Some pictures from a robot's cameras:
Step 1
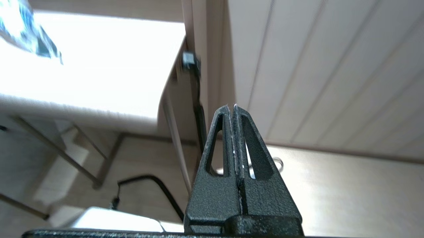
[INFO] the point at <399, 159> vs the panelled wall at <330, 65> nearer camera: The panelled wall at <330, 65>
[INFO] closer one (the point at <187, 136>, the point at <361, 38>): The point at <361, 38>
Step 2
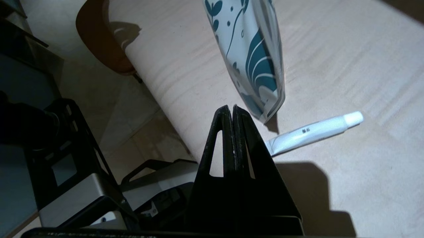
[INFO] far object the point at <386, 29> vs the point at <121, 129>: The point at <121, 129>
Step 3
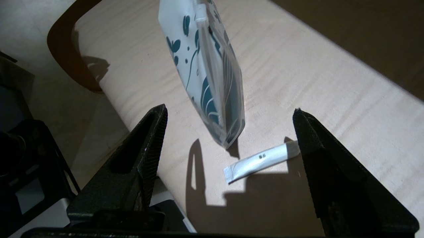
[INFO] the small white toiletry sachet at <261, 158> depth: 168 millimetres
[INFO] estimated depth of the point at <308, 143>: 98 millimetres
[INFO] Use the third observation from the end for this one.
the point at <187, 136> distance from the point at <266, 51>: 722 millimetres
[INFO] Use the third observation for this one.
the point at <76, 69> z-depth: 683 millimetres
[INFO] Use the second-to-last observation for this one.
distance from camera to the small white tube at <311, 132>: 154 millimetres
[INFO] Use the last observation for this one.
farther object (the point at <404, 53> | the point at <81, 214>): The point at <404, 53>
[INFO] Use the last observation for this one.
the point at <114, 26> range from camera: 272 millimetres
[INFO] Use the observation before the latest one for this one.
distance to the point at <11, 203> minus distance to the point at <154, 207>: 185 millimetres
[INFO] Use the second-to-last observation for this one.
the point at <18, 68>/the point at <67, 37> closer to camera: The point at <18, 68>
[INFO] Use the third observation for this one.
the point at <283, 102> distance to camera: 193 millimetres
